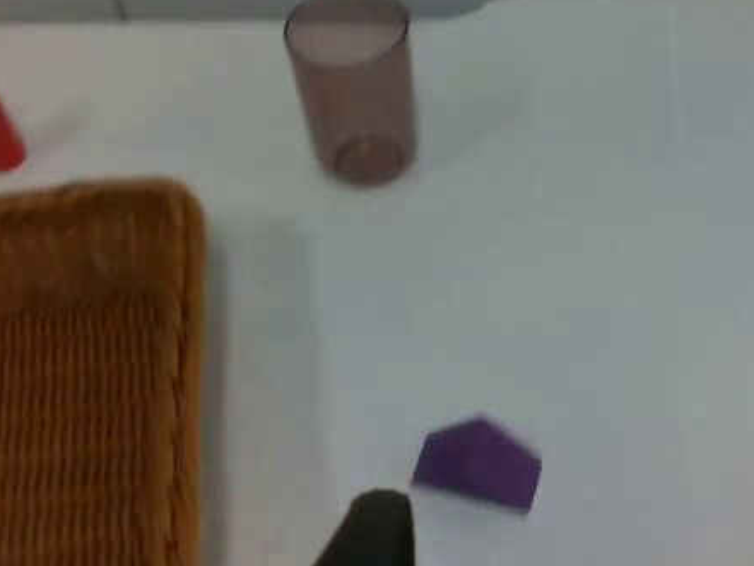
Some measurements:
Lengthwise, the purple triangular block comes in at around 57 mm.
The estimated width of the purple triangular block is 39 mm.
